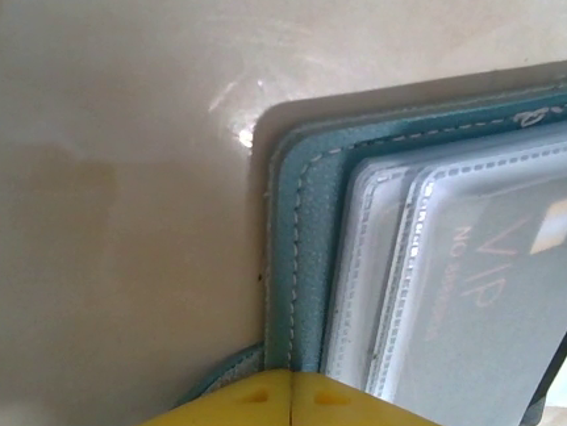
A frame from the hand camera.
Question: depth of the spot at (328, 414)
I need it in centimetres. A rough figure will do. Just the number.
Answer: 7

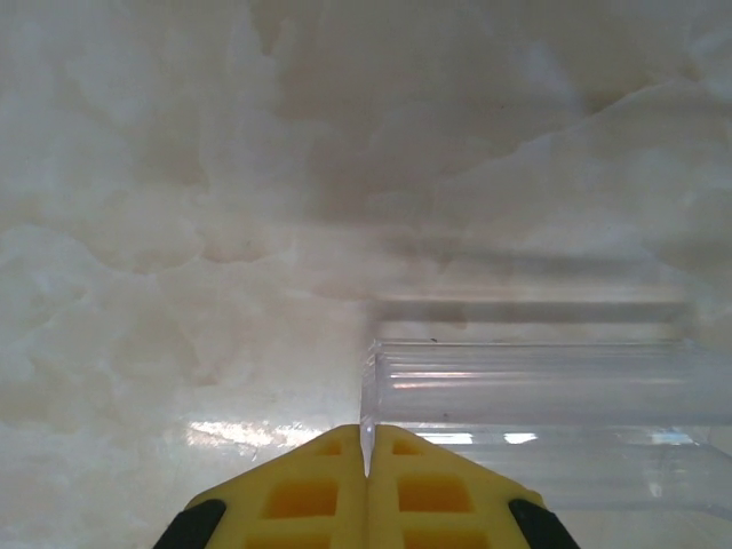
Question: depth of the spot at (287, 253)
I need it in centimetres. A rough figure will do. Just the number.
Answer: 14

